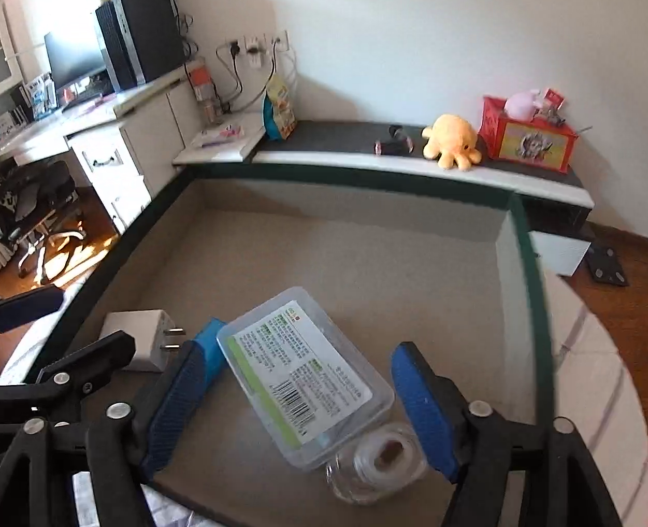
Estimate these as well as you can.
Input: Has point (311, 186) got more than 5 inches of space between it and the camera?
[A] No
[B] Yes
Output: B
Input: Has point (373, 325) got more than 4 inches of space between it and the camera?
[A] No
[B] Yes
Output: B
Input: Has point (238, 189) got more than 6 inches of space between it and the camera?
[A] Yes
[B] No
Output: A
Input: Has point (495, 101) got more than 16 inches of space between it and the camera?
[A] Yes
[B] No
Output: A
